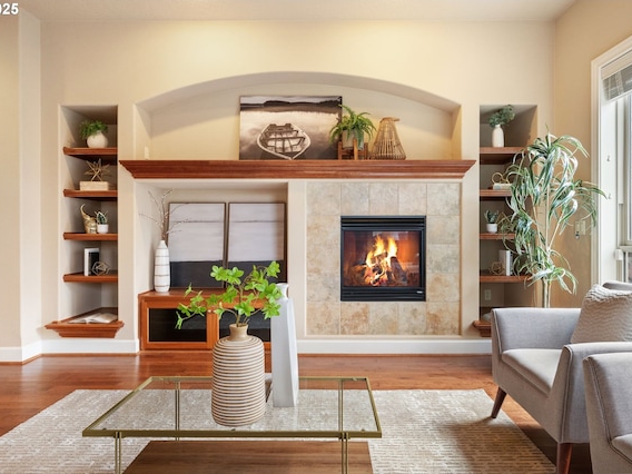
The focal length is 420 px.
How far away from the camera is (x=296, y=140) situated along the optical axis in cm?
413

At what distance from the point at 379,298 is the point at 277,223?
129 centimetres

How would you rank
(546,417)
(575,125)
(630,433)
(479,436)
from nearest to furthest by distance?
1. (630,433)
2. (546,417)
3. (479,436)
4. (575,125)

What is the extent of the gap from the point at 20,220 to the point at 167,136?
4.93 ft

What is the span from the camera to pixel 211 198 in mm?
4357

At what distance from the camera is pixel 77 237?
12.8 ft

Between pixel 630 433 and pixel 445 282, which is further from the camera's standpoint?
pixel 445 282

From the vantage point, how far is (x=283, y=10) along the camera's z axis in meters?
3.68

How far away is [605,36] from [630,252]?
164 cm

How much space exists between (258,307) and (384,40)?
8.96 ft

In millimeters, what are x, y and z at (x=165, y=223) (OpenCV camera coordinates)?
(-1550, -143, 4308)

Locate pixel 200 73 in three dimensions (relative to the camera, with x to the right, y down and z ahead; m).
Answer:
(-1.08, -1.52, 3.91)

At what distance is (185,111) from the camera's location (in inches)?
168

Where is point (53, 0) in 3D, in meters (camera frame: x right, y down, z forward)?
(-2.20, -1.99, 3.54)

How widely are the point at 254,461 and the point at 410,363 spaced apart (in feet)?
7.24

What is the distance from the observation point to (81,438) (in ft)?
7.52

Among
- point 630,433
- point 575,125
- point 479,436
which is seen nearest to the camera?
point 630,433

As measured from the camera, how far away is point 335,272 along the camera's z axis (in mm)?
3855

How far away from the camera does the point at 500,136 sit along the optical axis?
393 centimetres

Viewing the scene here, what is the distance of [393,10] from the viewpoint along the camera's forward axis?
3.66m

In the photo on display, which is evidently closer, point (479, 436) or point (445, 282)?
point (479, 436)

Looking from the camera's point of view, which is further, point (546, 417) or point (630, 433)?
point (546, 417)

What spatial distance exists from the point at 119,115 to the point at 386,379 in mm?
3354
